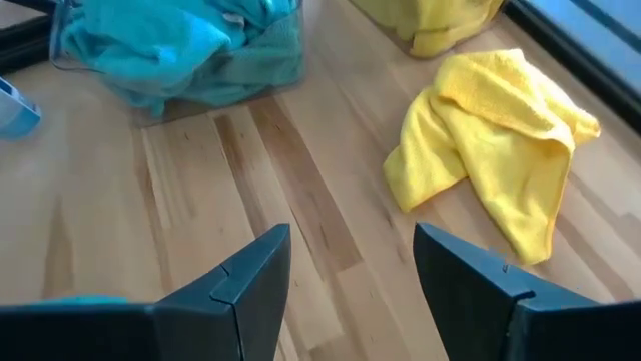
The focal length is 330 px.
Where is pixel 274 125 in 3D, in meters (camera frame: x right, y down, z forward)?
(-0.062, -0.065, 0.384)

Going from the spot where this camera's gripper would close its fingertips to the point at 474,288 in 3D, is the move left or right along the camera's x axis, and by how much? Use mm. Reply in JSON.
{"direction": "right", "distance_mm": 22}

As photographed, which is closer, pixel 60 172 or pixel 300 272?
pixel 300 272

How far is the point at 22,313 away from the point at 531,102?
393 millimetres

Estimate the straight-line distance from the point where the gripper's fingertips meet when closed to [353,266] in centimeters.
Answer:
20.6

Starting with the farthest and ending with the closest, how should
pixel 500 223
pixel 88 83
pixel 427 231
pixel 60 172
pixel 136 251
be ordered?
pixel 88 83 → pixel 60 172 → pixel 136 251 → pixel 500 223 → pixel 427 231

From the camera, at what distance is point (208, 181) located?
0.359 meters

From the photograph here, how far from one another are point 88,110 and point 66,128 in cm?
3.4

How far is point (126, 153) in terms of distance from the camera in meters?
0.384

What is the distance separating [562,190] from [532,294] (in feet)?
0.960

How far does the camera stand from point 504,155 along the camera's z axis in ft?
1.054

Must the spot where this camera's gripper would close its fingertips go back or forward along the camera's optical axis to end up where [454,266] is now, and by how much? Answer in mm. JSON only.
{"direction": "back", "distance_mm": 30}

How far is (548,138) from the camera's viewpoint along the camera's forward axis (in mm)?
304

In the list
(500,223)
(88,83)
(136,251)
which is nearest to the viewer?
(500,223)

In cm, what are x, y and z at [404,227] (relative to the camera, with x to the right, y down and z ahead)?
(7.5, 4.5, 31.8)

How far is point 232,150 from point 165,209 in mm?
95

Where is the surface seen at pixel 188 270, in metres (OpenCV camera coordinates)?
(-0.136, 0.087, 0.316)

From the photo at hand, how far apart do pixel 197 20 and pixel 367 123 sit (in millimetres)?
203

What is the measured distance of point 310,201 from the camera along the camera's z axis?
338 millimetres

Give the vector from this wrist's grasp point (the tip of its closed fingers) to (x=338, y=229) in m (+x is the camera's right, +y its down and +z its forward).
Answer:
(0.000, 0.029, 0.213)

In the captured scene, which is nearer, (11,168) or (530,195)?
(530,195)

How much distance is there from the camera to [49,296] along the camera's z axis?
0.317m

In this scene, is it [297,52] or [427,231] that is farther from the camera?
[297,52]

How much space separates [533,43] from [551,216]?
0.238 m

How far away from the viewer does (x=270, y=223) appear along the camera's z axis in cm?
33.1

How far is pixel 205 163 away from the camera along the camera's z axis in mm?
368

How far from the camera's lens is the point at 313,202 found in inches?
13.26
